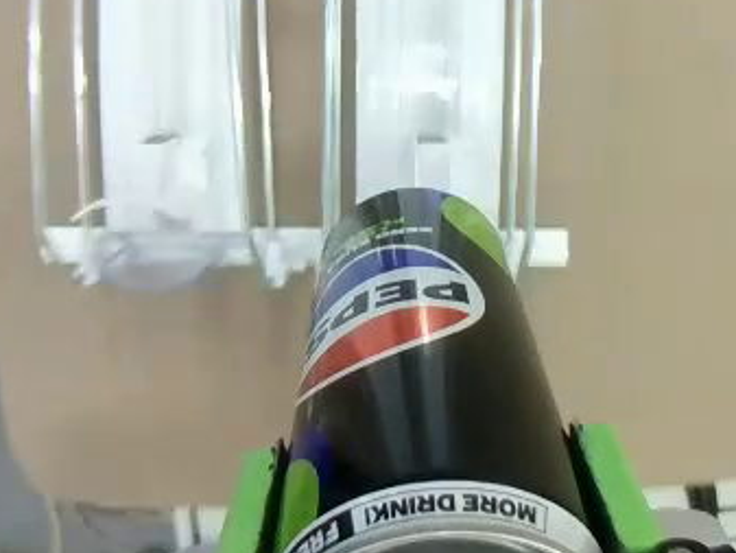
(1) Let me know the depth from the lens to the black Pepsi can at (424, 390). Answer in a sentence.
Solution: That's 13.4 centimeters.
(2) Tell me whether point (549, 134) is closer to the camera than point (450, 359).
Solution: nope
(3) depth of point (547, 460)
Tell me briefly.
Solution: 12.4 centimeters, roughly.
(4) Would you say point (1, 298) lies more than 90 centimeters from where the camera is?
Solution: nope
